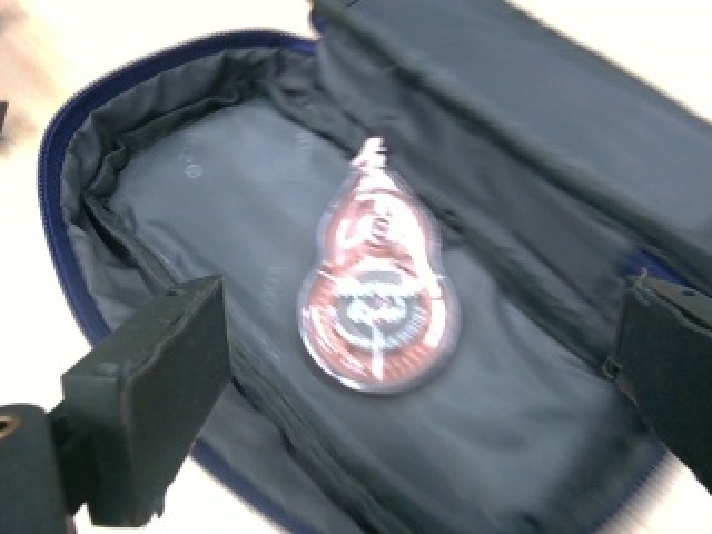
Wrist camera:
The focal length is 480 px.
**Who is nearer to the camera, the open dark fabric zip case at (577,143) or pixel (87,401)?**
Pixel (87,401) is closer.

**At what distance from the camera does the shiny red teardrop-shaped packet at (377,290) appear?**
I'd say 17.2 centimeters.

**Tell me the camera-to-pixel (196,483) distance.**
Approximately 16.1 centimeters.

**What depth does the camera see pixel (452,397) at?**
Estimated at 16.3 centimeters.

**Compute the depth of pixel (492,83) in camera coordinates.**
Somewhere near 17.6 centimeters.

